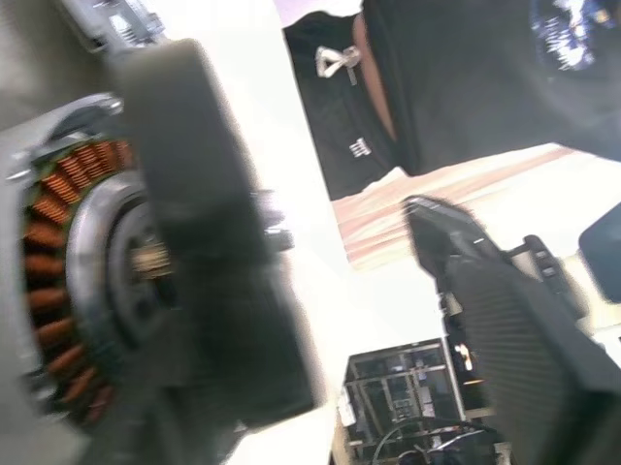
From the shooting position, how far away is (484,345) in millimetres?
87

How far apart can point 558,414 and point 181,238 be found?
0.070 meters

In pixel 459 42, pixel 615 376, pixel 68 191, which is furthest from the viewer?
pixel 459 42

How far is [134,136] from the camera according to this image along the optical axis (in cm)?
6.4

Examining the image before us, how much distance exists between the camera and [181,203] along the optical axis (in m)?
0.064

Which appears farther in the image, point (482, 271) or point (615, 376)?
point (482, 271)

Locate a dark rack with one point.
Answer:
(398, 387)

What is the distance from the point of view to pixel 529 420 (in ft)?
0.229

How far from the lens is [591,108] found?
0.526m

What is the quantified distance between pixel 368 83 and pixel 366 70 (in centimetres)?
2.1

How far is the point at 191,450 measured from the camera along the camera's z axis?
0.065m

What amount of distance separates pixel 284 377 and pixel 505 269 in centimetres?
5.2

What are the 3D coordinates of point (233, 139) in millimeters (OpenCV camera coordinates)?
(-13, -17, 65)

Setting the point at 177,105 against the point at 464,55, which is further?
the point at 464,55

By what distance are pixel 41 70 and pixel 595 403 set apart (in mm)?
147

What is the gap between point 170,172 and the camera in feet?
0.209

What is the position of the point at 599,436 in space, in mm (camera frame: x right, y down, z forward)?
(45, 31, 58)

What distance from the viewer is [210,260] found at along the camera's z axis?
2.56 inches
